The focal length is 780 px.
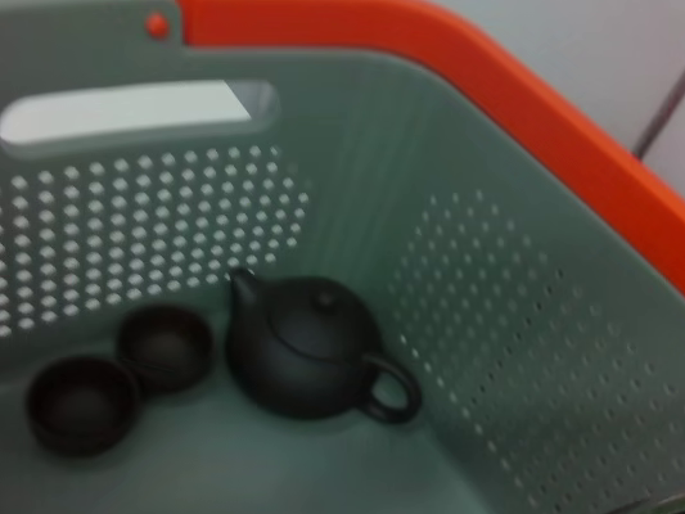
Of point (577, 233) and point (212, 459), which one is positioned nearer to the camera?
point (577, 233)

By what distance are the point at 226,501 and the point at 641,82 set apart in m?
0.274

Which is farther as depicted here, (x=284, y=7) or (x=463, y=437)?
(x=463, y=437)

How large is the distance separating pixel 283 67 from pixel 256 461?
18.9 cm

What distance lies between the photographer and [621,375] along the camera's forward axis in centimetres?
30.6

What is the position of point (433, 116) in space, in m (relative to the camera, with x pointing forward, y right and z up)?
(0.361, 0.042, 0.065)

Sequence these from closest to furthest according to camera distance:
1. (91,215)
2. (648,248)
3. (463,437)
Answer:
(648,248) < (91,215) < (463,437)

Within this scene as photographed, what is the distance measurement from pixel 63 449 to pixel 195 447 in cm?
6.1

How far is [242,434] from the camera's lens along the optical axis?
1.283 feet

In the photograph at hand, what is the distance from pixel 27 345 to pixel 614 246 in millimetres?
267

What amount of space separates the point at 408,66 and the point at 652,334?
156mm

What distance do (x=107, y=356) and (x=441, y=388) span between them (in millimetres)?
169

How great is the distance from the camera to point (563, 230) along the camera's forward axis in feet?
1.030

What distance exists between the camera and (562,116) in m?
0.307

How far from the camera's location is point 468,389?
15.18 inches

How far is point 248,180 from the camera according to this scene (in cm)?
37.0

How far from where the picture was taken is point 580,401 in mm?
326

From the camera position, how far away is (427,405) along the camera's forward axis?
0.417 metres

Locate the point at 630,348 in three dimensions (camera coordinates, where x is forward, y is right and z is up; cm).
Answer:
(30.0, 11.0, -3.5)

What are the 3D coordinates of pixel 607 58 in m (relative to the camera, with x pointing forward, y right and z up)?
(0.380, 0.128, 0.096)

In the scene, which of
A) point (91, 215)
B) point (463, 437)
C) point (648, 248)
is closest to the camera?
point (648, 248)

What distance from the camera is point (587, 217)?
30.4 centimetres
